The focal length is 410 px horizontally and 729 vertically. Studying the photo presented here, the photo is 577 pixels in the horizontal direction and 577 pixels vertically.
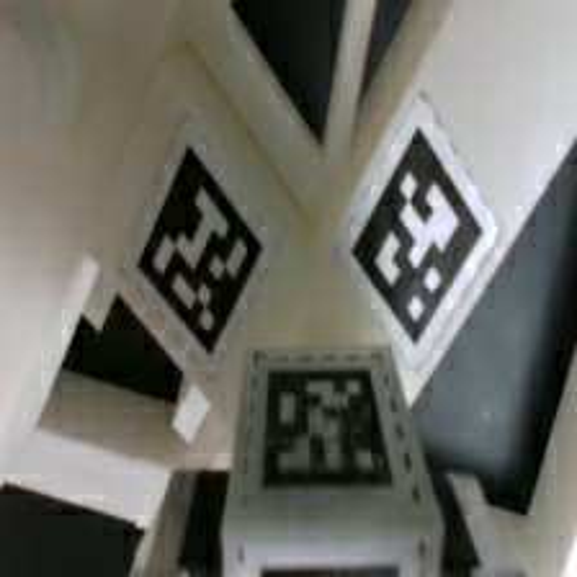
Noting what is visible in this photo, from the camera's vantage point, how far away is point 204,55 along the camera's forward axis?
0.288ft

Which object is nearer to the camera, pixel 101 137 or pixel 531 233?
pixel 101 137

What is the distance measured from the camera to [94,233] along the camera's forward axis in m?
0.09

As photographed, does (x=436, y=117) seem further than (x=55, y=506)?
No

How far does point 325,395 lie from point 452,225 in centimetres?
3.7

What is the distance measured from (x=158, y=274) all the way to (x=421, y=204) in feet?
0.19

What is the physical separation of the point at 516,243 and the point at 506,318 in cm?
2.1

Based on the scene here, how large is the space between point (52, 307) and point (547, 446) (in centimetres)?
22.0

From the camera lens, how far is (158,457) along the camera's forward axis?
17.6cm

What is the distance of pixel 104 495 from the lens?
17.5 cm

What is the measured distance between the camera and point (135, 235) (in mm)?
87

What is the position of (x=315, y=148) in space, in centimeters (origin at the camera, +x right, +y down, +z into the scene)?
(0.5, -1.8, 9.4)

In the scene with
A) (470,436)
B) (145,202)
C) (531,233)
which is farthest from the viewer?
(470,436)

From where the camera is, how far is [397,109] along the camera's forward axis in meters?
0.08

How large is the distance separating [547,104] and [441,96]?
0.84 inches

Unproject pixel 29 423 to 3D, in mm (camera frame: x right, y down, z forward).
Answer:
(-66, 20, 102)

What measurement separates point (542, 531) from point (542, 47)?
168 mm

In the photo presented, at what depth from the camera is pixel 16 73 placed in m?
0.07

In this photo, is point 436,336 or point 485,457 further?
point 485,457

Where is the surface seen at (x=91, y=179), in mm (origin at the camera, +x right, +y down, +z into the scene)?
(-41, -12, 84)

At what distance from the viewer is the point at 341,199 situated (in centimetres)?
9.1

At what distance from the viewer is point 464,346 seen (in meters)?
0.20

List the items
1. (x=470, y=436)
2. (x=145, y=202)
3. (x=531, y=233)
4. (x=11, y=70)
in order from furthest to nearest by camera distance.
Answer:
(x=470, y=436)
(x=531, y=233)
(x=145, y=202)
(x=11, y=70)
